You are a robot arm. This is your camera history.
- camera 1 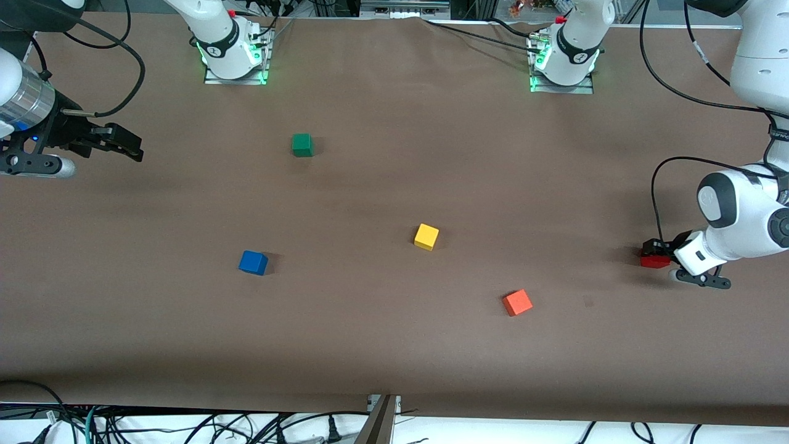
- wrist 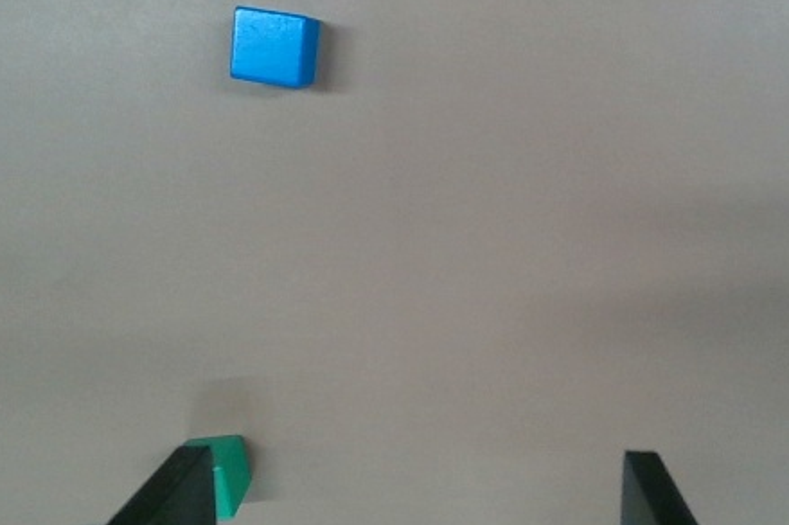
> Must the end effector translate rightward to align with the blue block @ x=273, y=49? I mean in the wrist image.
No.
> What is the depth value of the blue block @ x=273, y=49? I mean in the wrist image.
About 48.0 cm.
